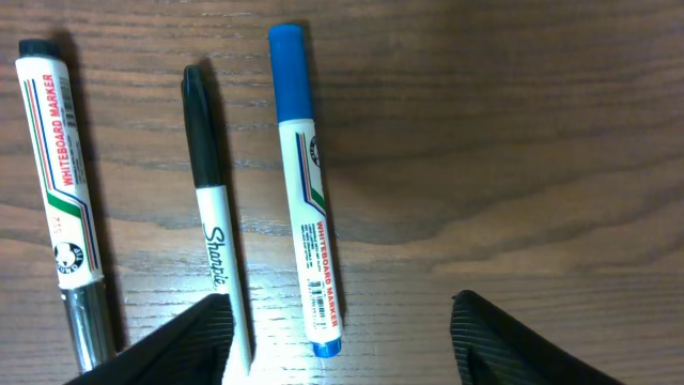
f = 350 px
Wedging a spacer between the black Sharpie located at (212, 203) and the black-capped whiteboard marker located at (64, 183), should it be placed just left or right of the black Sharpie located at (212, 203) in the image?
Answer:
left
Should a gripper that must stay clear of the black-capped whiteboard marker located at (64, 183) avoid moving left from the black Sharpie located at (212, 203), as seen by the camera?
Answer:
yes
